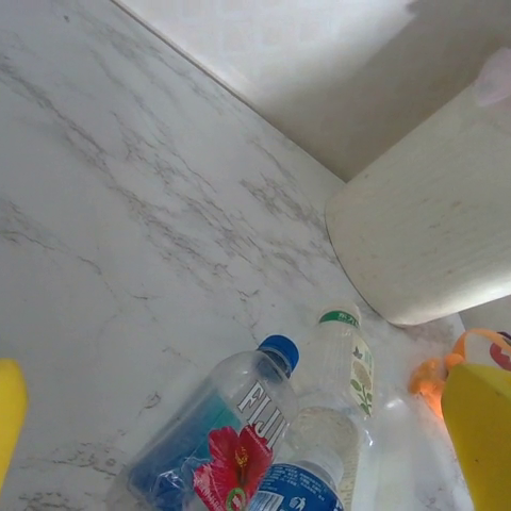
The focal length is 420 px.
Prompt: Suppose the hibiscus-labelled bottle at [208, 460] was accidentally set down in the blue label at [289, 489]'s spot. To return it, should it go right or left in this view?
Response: left

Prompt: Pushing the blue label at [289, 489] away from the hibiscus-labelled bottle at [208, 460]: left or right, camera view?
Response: right

